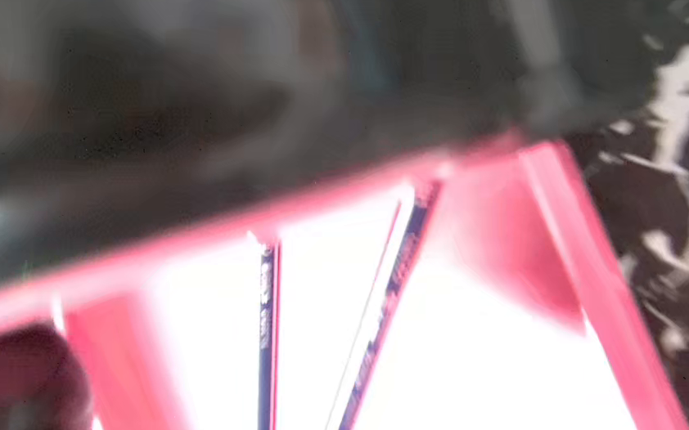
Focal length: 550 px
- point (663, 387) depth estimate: 114 mm.
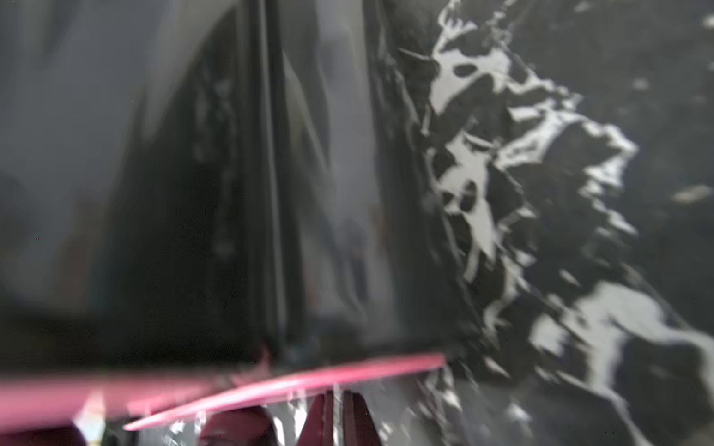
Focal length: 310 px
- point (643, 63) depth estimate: 77 mm.
